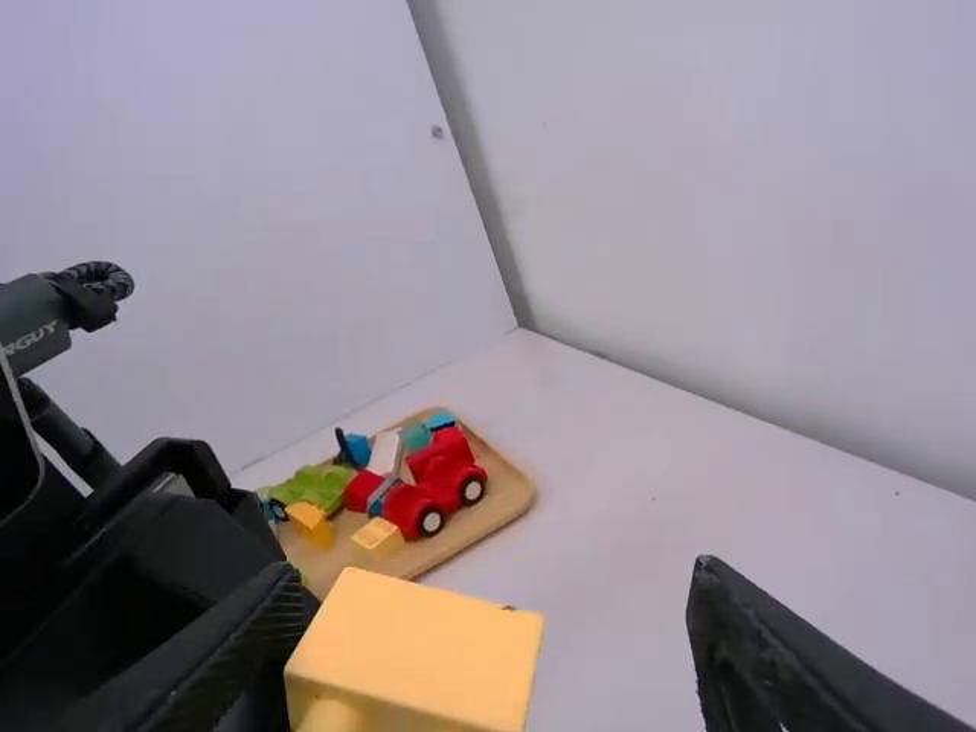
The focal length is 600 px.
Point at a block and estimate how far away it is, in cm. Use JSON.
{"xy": [417, 650], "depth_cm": 8.3}
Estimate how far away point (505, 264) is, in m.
0.892
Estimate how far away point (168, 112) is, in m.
0.650
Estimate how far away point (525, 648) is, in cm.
8.4
